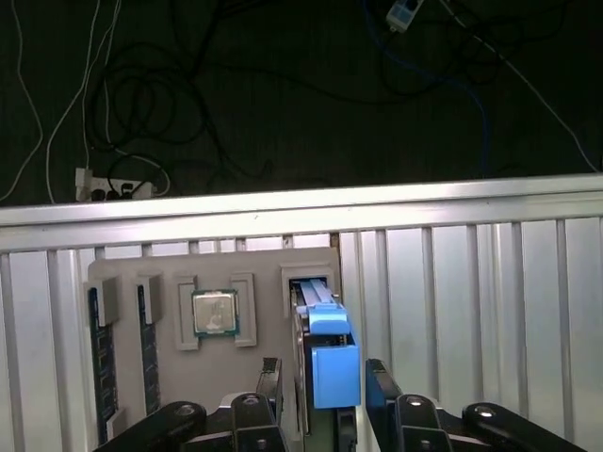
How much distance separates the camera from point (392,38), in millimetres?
1131 mm.
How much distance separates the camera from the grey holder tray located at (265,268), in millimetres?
308 mm.
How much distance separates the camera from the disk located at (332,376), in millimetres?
160 mm.
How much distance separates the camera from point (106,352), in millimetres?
294 mm.
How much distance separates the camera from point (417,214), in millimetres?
319 mm.
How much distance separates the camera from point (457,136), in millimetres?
1148 mm.
